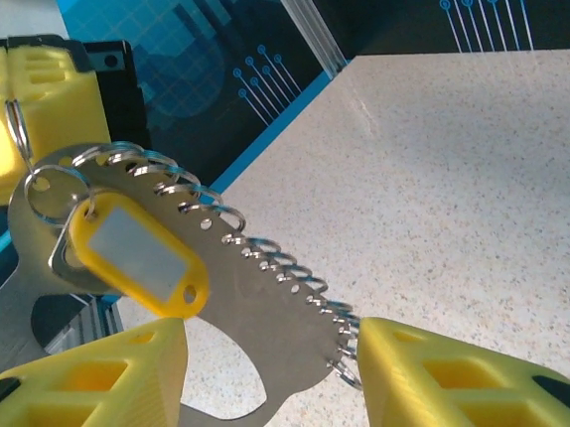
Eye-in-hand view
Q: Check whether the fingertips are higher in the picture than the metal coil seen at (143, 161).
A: No
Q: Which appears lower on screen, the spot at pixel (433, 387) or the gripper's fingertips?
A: The spot at pixel (433, 387)
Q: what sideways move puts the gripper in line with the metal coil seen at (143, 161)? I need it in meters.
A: 0.04 meters left
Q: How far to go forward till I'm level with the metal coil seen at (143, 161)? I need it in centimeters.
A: Around 4 centimeters
